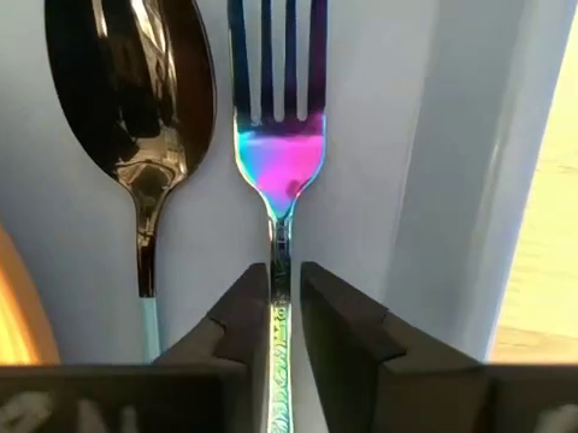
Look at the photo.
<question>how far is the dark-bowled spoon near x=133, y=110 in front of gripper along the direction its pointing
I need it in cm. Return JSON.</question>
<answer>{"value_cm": 0.9}</answer>
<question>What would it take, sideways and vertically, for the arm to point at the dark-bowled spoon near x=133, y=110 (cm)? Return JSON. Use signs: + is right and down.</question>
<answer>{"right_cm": -4.0, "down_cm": -4.6}</answer>
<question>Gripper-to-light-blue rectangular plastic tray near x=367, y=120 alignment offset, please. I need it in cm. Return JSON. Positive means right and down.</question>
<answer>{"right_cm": 2.4, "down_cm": -4.2}</answer>
